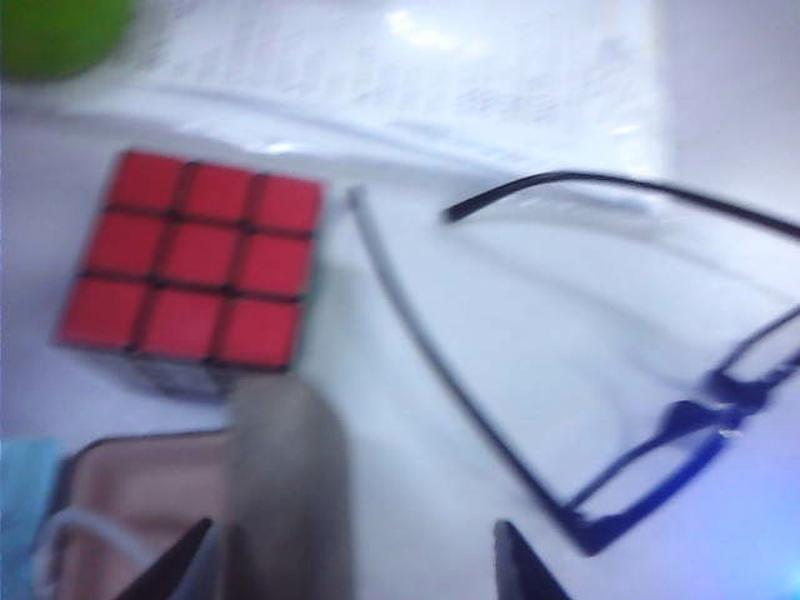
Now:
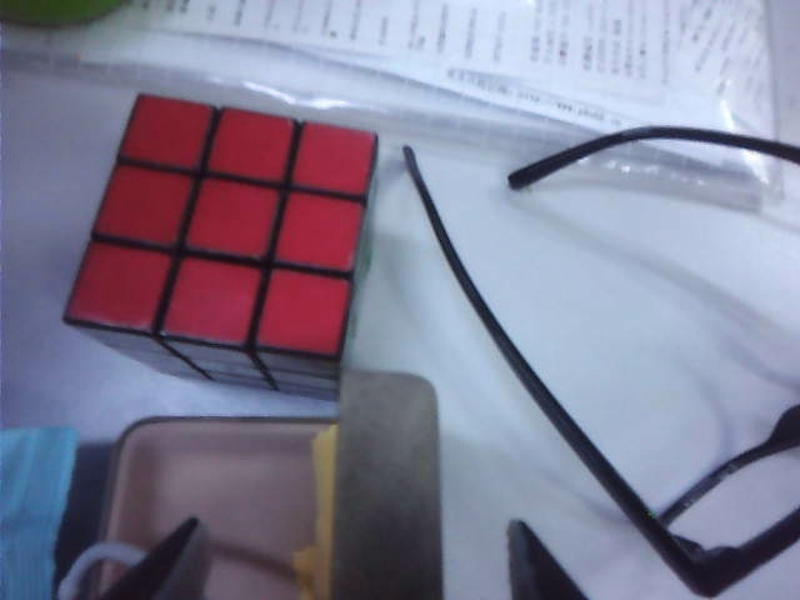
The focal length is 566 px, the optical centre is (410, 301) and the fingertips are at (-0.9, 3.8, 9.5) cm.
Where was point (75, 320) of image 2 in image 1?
[61, 342]
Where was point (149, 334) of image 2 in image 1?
[126, 352]
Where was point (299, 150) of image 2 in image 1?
[257, 197]
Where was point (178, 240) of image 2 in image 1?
[151, 273]
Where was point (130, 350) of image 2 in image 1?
[106, 369]
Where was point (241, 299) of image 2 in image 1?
[204, 322]
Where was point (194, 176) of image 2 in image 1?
[167, 220]
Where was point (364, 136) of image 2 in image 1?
[312, 185]
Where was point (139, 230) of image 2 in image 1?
[119, 265]
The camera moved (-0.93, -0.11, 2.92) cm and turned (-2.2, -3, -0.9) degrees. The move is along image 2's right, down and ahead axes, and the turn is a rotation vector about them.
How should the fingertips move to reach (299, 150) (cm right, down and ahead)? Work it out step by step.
In image 1: (257, 197)
Lens distortion: small
Corrected for the turn = (257, 197) rotated by (2.2, 3, 0.9) degrees = (289, 174)
Disparity in y = 174 - 150 = 24 px
Pixels from centre = 174 - 301 = -127 px
Depth = (focal length * move down - pixels from centre * move ahead) / disparity = (566 * (-0.11) - (-127) * 2.92) / 24 = (-62.26 - (-370.84)) / 24 = 308.58 / 24 = 12.9 cm
Right of the camera = (x - centre x) * depth / focal length = (299 - 410) * 12.9 / 566 = -2.5 cm
Down from the camera = (y - centre y) * depth / focal length = (150 - 301) * 12.9 / 566 = -3.4 cm
Offset = (right, down, depth) - fingertips = (-2.5, -3.4, 12.9) - (-0.9, 3.8, 9.5) = (-1.6, -7.2, 3.4) cm
Is that point where the fingertips would close? no
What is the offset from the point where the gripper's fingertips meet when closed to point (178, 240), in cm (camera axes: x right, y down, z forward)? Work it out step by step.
In image 1: (151, 273)
Lens distortion: small
Corrected for the turn = (151, 273) rotated by (2.2, 3, 0.9) degrees = (186, 248)
Disparity in x = 186 - 178 = 8 px, too small to triangulate
Depth by eye ~ 12.1 cm
Right of the camera = (x - centre x) * depth / focal length = (178 - 410) * 12.1 / 566 = -5.0 cm
Down from the camera = (y - centre y) * depth / focal length = (240 - 301) * 12.1 / 566 = -1.3 cm
Offset = (right, down, depth) - fingertips = (-5.0, -1.3, 12.1) - (-0.9, 3.8, 9.5) = (-4.1, -5.1, 2.6) cm
Is that point where the fingertips would close? no
